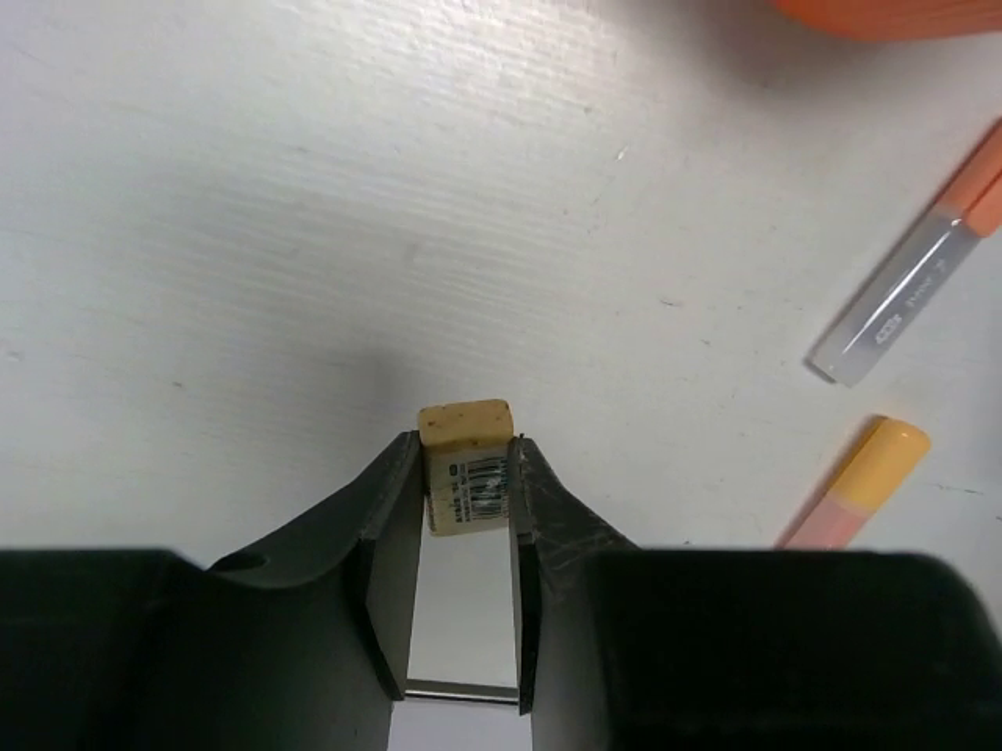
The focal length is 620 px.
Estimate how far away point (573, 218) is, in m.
0.222
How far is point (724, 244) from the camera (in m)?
0.234
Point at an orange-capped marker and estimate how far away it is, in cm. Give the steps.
Pixel: (965, 215)
Endpoints: (903, 240), (947, 275)
Apparent size = √((947 − 903)² + (275 − 240)²) = 56 px
Physical size ≈ 2.1 cm
Distance from the camera = focal length × physical size / apparent size = 620 × 2.1 / 56 = 23.2 cm
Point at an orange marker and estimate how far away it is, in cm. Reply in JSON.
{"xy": [893, 449], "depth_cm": 26.5}
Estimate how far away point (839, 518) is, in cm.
27.6
